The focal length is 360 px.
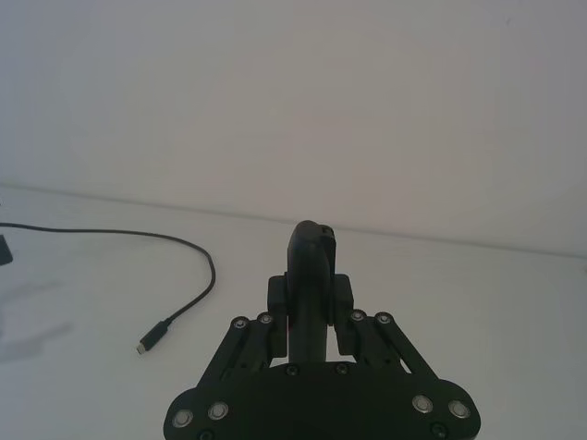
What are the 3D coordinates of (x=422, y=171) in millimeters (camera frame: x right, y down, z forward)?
(193, -72, 539)

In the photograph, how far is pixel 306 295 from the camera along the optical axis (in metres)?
0.157

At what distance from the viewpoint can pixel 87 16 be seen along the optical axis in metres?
0.527

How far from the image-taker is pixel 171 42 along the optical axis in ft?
1.734

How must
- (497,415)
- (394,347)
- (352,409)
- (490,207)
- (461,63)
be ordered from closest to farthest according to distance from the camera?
(352,409), (394,347), (497,415), (461,63), (490,207)

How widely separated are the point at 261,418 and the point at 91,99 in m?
0.646

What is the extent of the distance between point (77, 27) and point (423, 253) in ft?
2.014

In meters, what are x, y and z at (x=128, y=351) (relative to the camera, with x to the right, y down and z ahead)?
(-0.165, 0.131, 0.359)

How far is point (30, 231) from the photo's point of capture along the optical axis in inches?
21.36

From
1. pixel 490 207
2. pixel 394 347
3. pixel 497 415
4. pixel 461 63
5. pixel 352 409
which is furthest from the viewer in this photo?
pixel 490 207

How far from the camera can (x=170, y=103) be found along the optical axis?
22.82 inches

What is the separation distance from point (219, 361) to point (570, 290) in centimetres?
51.4

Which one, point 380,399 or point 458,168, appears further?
point 458,168

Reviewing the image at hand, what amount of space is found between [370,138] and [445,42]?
152mm

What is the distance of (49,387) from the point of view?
324mm

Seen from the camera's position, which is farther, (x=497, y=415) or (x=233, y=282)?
(x=233, y=282)

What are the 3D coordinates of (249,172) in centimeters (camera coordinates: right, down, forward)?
(-7.4, -8.0, 61.1)

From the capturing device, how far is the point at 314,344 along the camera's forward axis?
159 millimetres

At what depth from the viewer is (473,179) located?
52.8 centimetres

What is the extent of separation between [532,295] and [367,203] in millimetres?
257

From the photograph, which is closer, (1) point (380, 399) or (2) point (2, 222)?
(1) point (380, 399)

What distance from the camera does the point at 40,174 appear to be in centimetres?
69.8

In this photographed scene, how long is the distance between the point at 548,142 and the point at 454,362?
1.080ft
